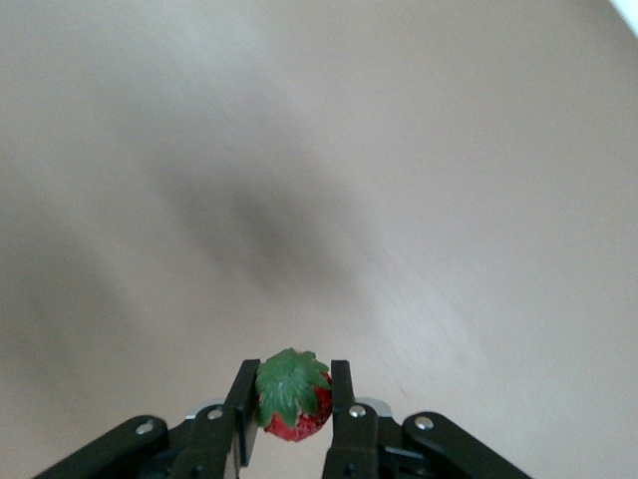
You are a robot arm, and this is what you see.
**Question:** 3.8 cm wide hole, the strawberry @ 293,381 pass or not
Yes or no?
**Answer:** yes

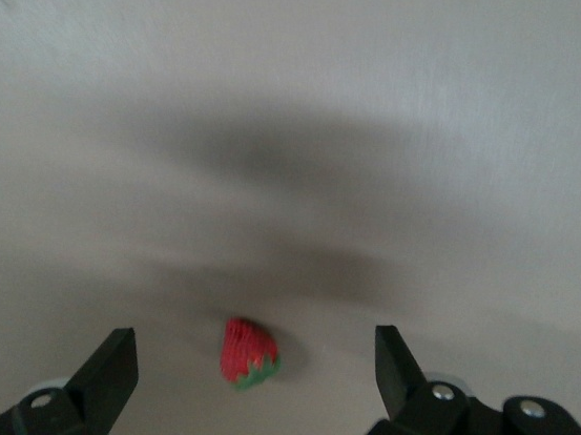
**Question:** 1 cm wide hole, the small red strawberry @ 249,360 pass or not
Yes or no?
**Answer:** no

